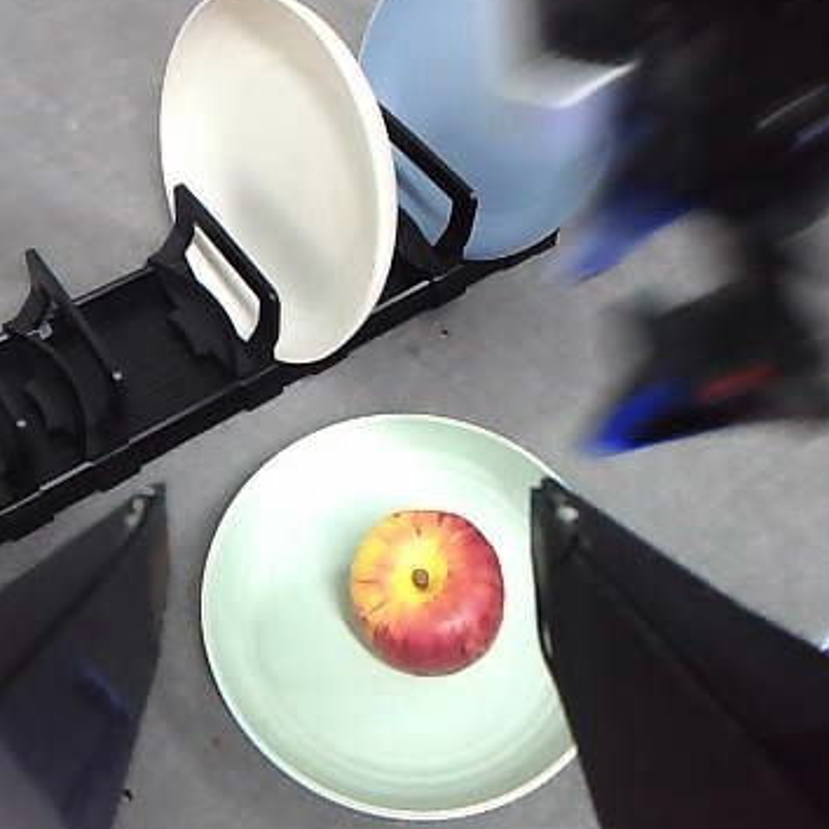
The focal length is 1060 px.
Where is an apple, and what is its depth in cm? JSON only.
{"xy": [425, 572], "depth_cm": 47.0}
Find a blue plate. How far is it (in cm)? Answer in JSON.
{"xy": [525, 136], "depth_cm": 62.7}
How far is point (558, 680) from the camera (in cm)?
12.2
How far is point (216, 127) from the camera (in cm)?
60.6
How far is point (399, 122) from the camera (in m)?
0.652
